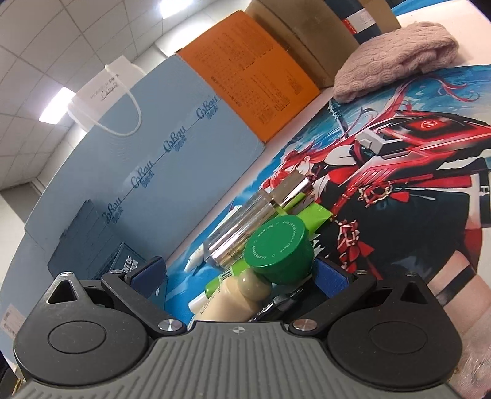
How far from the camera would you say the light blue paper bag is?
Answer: 39.5cm
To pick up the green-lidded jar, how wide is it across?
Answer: 4.8cm
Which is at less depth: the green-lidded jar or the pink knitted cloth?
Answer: the green-lidded jar
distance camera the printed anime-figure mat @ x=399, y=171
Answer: 15.3cm
